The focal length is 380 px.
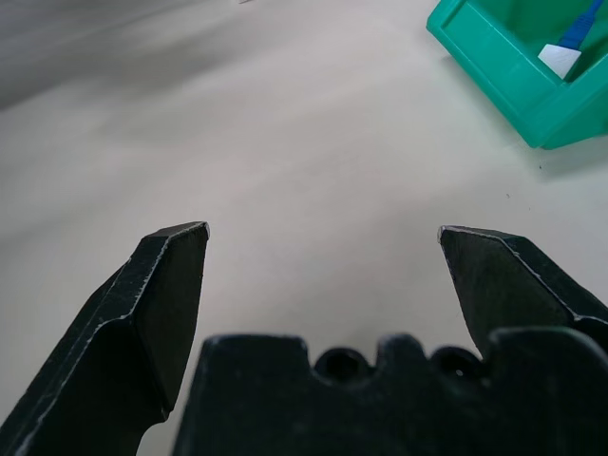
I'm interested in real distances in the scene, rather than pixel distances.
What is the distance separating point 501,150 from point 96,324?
0.22m

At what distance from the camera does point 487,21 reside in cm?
20.7

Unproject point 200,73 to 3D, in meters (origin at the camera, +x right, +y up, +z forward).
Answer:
(-0.076, 0.119, 0.293)

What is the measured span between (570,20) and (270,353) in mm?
282

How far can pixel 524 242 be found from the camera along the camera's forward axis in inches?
2.94

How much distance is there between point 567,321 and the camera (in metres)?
0.06

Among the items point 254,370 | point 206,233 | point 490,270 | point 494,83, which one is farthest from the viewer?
point 494,83

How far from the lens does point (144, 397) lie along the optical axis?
6.4 cm

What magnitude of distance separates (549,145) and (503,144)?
0.128 feet

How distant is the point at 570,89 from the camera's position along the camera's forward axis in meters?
0.17

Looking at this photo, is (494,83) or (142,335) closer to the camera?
(142,335)

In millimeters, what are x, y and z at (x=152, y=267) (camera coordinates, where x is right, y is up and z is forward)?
(-26, -7, 66)

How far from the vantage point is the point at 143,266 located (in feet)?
0.22

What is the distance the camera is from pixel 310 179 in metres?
0.22

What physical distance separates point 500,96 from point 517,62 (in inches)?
0.69

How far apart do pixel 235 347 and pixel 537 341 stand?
0.138 feet

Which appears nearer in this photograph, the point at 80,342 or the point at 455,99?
the point at 80,342

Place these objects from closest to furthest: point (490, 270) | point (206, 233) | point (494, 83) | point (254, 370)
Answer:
point (254, 370)
point (490, 270)
point (206, 233)
point (494, 83)

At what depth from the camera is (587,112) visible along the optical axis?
165 mm

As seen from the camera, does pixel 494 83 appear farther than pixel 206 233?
Yes

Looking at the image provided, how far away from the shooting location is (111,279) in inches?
2.60

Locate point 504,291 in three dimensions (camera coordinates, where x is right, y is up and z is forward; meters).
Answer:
(0.040, -0.013, 0.073)
